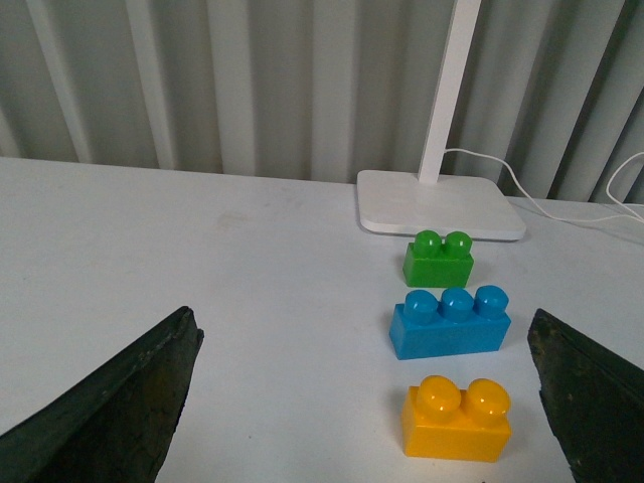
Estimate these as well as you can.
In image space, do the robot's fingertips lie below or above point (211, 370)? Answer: above
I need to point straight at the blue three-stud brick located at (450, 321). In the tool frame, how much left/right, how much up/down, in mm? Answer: right: 96 mm, then down: 151 mm
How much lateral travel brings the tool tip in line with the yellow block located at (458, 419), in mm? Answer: right: 77 mm
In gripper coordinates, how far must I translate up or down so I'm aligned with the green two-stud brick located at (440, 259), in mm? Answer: down: 146 mm
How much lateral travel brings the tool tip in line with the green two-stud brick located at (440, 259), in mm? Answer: right: 110 mm
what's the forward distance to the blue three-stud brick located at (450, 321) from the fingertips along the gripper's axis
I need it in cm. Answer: 17.6 cm
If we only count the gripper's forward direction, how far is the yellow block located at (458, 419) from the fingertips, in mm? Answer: 86 mm
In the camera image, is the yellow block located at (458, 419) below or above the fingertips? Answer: below
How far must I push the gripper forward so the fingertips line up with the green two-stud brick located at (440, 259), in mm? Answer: 266 mm
